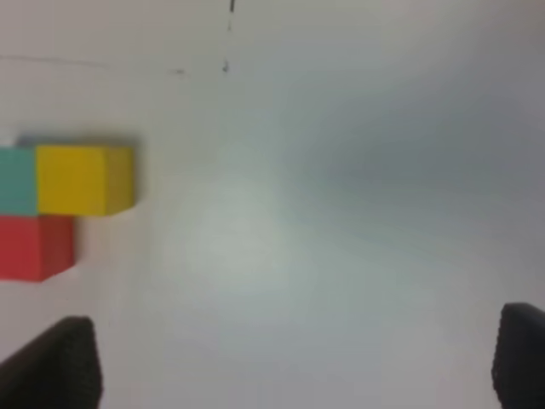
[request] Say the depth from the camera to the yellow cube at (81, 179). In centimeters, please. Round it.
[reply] 29 cm.
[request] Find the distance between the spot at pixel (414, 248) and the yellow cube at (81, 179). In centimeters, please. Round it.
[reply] 19 cm.
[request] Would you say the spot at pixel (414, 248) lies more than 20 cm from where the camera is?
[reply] Yes.
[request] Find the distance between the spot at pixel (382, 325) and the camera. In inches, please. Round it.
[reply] 12 in.
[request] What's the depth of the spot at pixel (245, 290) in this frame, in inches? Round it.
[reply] 13 in.
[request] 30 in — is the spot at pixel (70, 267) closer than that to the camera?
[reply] Yes.
